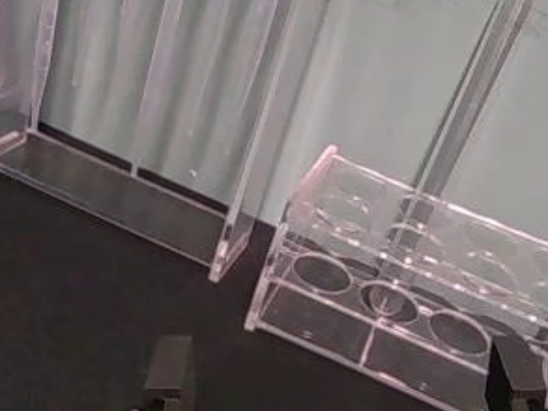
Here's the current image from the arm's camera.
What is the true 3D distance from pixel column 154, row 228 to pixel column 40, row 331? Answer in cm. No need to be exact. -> The estimated distance from pixel column 40, row 331 to pixel column 154, row 228 is 10 centimetres.
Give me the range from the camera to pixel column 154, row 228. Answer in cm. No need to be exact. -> Pixel column 154, row 228 sits 41 centimetres from the camera.
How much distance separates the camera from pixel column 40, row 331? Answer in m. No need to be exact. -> The range from the camera to pixel column 40, row 331 is 0.33 metres.
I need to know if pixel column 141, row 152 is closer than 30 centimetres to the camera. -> No
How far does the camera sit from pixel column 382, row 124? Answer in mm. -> Seen from the camera, pixel column 382, row 124 lies at a depth of 402 millimetres.
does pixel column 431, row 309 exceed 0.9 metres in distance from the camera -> No
